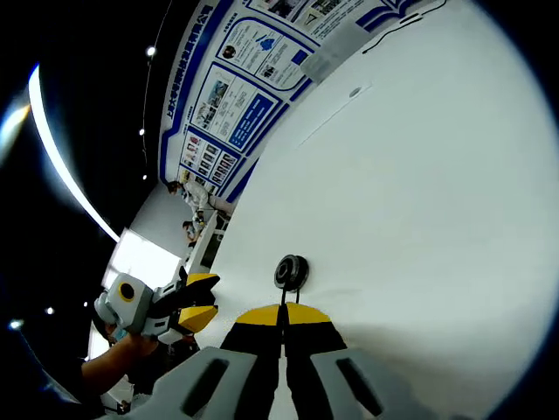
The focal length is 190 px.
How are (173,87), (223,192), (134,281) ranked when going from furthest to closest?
(223,192), (173,87), (134,281)

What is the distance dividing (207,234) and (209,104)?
174.7 centimetres

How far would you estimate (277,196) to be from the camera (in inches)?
16.70

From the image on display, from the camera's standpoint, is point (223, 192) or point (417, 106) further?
point (223, 192)

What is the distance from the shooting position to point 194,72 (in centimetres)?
162.6

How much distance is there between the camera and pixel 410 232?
11.5 cm

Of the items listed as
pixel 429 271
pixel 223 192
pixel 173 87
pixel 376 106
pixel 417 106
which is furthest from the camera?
pixel 223 192

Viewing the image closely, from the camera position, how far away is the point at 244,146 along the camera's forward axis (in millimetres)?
2635

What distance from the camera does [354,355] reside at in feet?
0.16

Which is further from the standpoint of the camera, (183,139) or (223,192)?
(223,192)

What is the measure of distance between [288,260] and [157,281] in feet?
13.77

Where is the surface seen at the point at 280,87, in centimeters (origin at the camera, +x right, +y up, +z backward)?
(-2.6, 149.3, -176.8)

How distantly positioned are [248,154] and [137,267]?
332.4 cm

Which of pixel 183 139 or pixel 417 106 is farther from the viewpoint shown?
pixel 183 139

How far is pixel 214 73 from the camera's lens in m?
1.66

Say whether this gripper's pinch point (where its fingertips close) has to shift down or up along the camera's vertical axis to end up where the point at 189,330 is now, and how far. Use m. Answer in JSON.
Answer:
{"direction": "down", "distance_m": 0.074}

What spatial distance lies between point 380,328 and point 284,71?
2.24m

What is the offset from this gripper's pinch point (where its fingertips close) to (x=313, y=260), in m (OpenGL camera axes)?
(0.030, 0.013, -0.076)

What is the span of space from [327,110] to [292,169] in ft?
0.65

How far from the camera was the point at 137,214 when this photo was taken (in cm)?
335.5

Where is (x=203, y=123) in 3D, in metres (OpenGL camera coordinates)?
(-1.187, 1.398, -2.346)

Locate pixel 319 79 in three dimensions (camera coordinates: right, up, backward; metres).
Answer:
(0.190, 0.725, -0.765)

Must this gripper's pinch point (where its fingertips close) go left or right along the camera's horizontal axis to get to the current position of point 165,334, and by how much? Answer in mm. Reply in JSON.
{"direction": "left", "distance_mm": 144}

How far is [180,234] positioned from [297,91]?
3.68 m

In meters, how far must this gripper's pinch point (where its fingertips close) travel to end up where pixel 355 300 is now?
0.05

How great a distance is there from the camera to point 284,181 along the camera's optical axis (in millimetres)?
434

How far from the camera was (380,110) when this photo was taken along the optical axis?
0.722 ft
